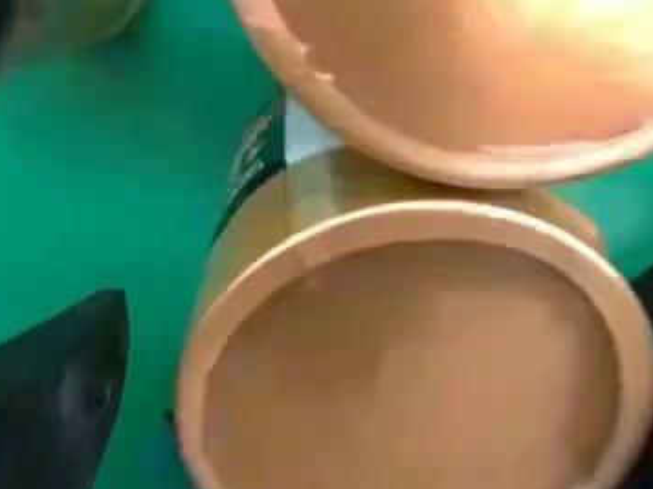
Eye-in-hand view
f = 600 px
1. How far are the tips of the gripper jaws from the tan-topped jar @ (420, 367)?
Approximately 35 mm.
